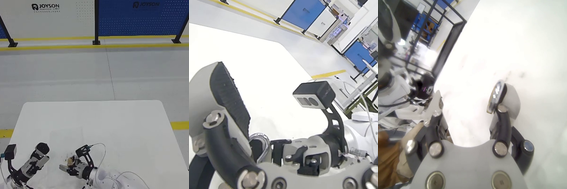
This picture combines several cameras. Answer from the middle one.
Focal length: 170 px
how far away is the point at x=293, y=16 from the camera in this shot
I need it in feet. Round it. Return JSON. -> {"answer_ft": 13}
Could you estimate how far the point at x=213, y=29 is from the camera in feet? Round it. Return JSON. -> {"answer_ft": 2}
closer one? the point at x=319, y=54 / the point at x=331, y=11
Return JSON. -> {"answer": "point at x=319, y=54"}
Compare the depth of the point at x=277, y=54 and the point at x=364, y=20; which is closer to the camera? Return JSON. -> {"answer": "point at x=277, y=54"}
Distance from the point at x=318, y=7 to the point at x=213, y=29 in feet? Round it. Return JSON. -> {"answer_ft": 14}
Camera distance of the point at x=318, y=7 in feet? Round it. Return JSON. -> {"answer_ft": 14}
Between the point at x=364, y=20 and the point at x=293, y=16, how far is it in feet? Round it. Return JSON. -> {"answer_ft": 10}
